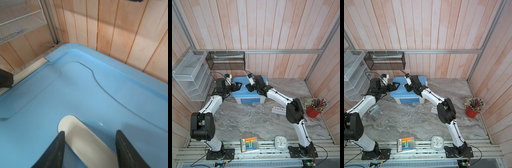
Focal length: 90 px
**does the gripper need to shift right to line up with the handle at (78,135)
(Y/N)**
N

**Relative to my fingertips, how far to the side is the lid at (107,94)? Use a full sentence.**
For the fingers to line up with the lid at (107,94), the hand should shift 0.025 meters right.

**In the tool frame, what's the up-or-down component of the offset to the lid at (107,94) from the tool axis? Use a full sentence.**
In the end effector's frame, the lid at (107,94)'s up/down displacement from the approach line is 0.016 meters up.

